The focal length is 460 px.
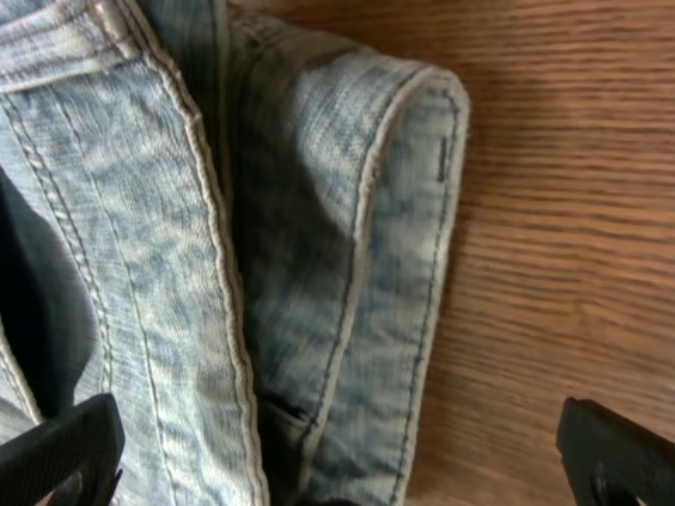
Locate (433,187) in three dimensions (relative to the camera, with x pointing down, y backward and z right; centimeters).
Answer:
(-1.6, -11.3, 2.4)

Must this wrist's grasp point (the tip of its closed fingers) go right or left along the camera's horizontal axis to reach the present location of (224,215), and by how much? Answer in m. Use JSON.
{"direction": "left", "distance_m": 0.026}

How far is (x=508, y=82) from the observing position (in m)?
0.10

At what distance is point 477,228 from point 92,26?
9.3 centimetres

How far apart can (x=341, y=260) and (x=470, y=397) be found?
0.06 metres

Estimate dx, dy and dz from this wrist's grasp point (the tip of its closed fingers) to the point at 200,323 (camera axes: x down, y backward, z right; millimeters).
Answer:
(-18, -10, -34)

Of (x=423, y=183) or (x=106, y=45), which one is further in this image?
(x=423, y=183)

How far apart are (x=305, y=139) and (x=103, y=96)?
4.2cm

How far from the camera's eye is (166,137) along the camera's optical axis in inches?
3.61

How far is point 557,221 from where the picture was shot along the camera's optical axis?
10.6 centimetres

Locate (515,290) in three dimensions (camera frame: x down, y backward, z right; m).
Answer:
(0.009, -0.115, 0.045)

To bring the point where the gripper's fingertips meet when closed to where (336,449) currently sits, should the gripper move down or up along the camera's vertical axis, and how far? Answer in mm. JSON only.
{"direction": "down", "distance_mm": 27}

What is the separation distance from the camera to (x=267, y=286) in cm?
12.7

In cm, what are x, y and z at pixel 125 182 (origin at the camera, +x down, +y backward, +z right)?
(-1.6, -10.3, -4.7)

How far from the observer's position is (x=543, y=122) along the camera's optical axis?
0.10 m

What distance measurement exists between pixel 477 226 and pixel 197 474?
0.10 metres

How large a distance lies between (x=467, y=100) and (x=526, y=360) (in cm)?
6.7

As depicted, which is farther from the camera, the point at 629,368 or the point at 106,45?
the point at 629,368

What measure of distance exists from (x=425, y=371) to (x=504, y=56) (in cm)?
8.4

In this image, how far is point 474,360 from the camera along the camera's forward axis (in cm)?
12.4

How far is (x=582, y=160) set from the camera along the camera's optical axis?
101mm

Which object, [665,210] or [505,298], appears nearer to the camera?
[665,210]

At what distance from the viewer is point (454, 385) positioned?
12.8 cm

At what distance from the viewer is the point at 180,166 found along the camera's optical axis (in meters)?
0.09

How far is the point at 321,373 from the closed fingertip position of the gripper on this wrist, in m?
0.04
